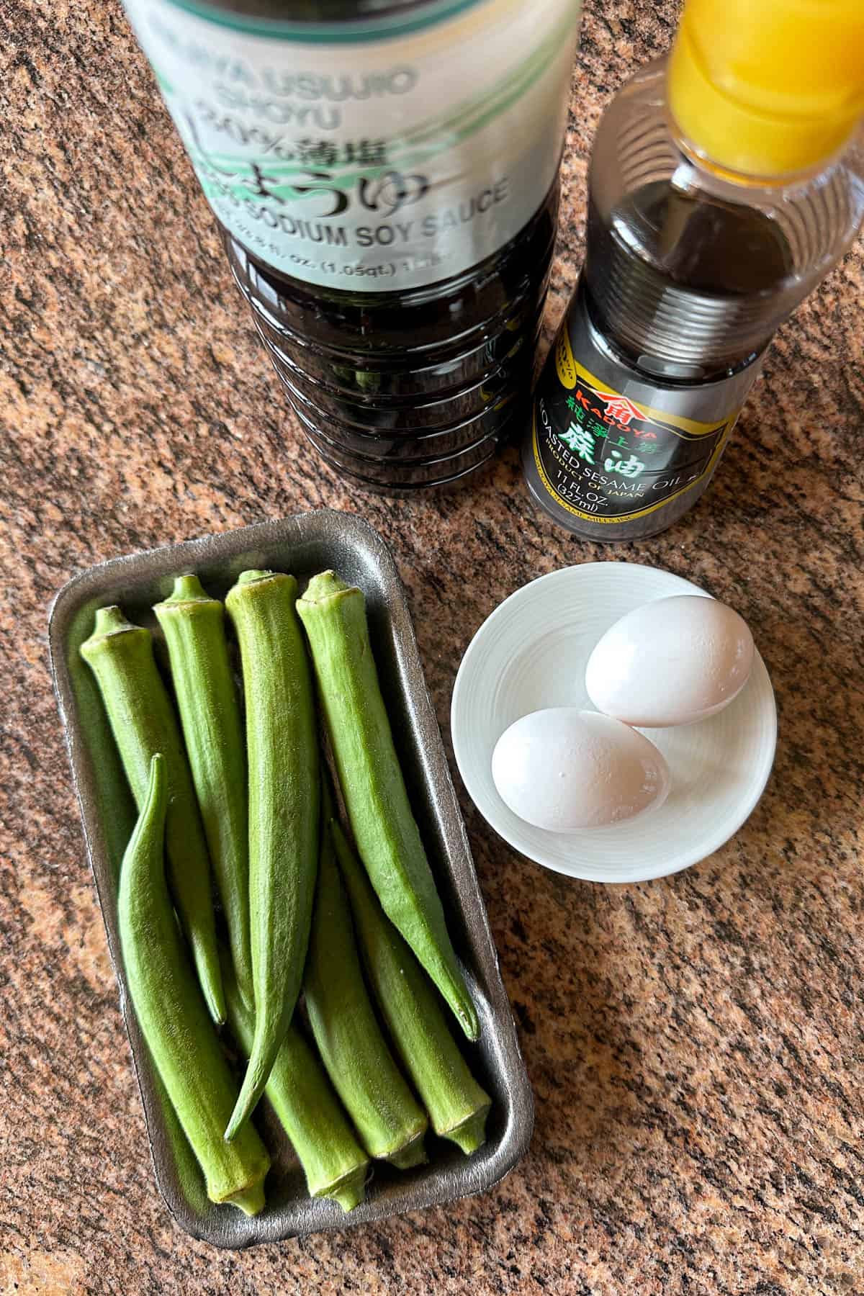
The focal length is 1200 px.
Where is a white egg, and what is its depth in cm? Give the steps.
Position in the image: (577, 770)
Edge pixels: (492, 762), (667, 777)
Apparent size = sqrt((667 - 492)^2 + (777 - 762)^2) = 176 px
Real size: about 5.2 cm
Distance = focal length * real size / apparent size = 1200 * 5.2 / 176 = 35.5 cm
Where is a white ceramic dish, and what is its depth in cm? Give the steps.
Position in the image: (554, 677)
Edge pixels: (489, 617), (726, 840)
Apparent size = sqrt((726 - 489)^2 + (840 - 617)^2) = 325 px
Real size: about 10.5 cm
Distance = focal length * real size / apparent size = 1200 * 10.5 / 325 = 38.8 cm
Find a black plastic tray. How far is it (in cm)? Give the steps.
Position in the image: (433, 822)
Edge pixels: (215, 537), (381, 1216)
Apparent size = sqrt((381 - 215)^2 + (1216 - 537)^2) = 699 px
Real size: about 22.0 cm
Distance = focal length * real size / apparent size = 1200 * 22.0 / 699 = 37.8 cm
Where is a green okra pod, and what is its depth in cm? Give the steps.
Position in the image: (276, 809)
Edge pixels: (233, 1135), (276, 572)
Apparent size = sqrt((276 - 233)^2 + (1135 - 572)^2) = 565 px
Real size: about 17.8 cm
Distance = focal length * real size / apparent size = 1200 * 17.8 / 565 = 37.8 cm
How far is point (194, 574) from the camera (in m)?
0.389
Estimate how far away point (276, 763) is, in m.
0.379
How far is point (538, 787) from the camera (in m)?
0.357
